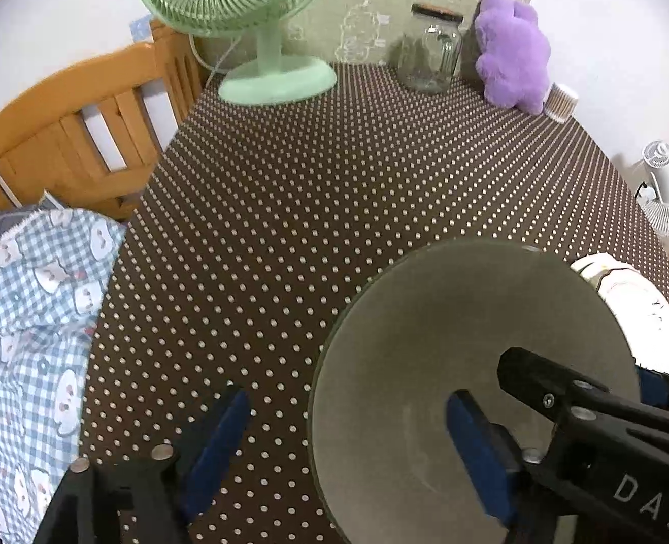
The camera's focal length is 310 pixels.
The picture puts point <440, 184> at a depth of 0.28m.
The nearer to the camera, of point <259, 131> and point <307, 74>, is point <259, 131>.
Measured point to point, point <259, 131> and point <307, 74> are 0.14m apart.
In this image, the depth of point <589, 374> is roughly 0.09m.
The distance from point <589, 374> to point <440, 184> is 0.23m.
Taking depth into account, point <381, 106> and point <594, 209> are 0.31m apart.
